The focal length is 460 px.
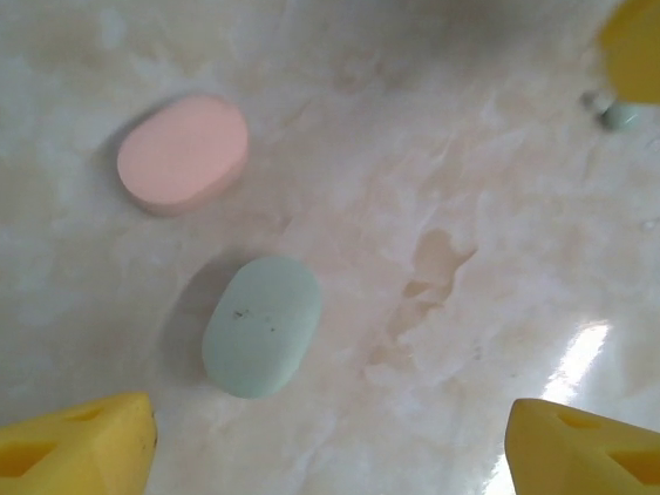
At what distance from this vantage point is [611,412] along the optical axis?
223mm

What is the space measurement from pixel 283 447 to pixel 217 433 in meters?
0.029

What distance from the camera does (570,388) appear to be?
22.3 cm

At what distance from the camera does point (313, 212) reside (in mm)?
226

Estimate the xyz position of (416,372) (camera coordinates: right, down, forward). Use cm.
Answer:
(4.0, 5.8, 21.4)

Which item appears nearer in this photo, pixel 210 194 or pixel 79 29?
pixel 210 194

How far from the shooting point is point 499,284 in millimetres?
231

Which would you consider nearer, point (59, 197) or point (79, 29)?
point (59, 197)

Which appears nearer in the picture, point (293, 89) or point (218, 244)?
point (218, 244)

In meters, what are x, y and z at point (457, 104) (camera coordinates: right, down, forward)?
(0.070, -0.078, 0.254)

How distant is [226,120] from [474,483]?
197 millimetres

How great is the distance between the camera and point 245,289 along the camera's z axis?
7.33 inches

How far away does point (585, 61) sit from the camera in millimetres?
275

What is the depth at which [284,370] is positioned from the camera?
182mm

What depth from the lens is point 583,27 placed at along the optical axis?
28.2 centimetres

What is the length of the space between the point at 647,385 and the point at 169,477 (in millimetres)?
231

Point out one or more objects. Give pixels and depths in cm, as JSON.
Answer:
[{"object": "pink charging case", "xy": [183, 151], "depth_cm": 19.7}, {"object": "pale green charging case", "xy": [263, 326], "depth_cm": 18.3}, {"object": "marbled tabletop", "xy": [465, 259], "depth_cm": 23.2}, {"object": "pale green earbud", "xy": [618, 115], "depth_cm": 25.7}]

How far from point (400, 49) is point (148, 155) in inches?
5.91
